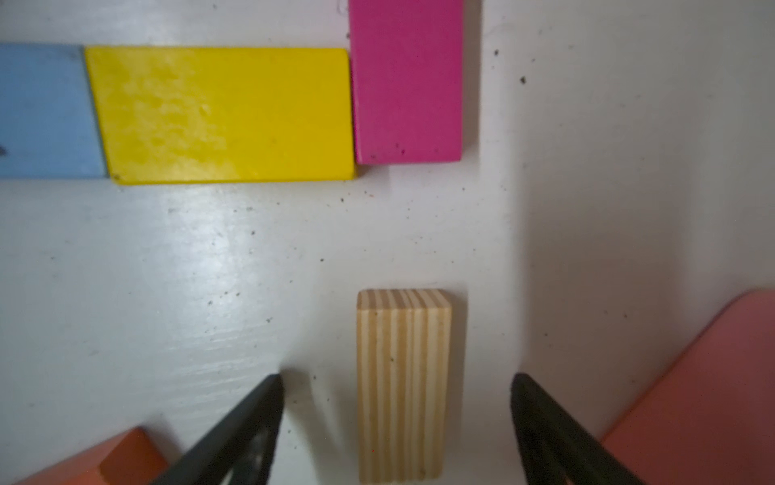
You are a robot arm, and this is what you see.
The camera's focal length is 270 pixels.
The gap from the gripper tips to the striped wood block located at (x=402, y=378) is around 0.4 in.
